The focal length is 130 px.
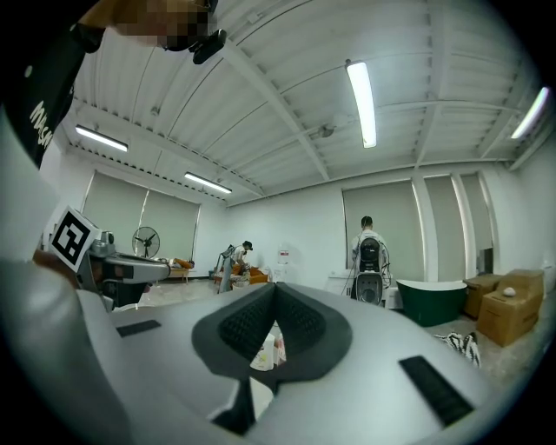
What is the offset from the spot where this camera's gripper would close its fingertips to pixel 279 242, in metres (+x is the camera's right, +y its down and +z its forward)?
(0.025, 0.492, 3.193)

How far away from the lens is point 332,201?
2789 mm

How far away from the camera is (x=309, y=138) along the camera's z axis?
1.806 meters

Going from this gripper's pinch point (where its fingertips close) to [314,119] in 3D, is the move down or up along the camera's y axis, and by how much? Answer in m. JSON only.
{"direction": "up", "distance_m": 1.437}

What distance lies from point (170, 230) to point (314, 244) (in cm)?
404.2

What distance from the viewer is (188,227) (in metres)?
3.700

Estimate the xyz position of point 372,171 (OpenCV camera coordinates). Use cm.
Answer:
(183.5, -96.1, 216.4)

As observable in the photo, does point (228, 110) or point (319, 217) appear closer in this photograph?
point (228, 110)

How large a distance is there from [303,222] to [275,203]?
3.340 feet

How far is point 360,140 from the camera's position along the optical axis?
5.656 ft

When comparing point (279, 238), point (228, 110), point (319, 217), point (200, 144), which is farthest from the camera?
point (279, 238)

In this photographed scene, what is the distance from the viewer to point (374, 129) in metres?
1.159

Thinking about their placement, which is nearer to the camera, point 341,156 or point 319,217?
point 341,156

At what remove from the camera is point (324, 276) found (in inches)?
99.73

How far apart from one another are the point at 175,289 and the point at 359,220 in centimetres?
439.1

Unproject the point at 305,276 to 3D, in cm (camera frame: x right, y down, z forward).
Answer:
(59.3, 124.5, 274.2)

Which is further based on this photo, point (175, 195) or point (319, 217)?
point (175, 195)

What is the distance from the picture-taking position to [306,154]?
87.68 inches

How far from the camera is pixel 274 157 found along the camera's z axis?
237.8 cm

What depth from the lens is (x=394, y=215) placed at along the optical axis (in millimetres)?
2053

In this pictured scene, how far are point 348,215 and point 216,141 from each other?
2.904 m

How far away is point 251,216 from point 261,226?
53.6cm

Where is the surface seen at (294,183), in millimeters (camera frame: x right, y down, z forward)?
(384, -915, 3172)

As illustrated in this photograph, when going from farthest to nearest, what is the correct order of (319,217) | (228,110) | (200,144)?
(319,217) → (200,144) → (228,110)

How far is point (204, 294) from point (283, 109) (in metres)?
3.702

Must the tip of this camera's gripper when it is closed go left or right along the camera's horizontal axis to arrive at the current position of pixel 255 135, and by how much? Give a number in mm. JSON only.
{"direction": "left", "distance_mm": 349}

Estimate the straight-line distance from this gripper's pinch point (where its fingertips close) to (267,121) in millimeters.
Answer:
2066
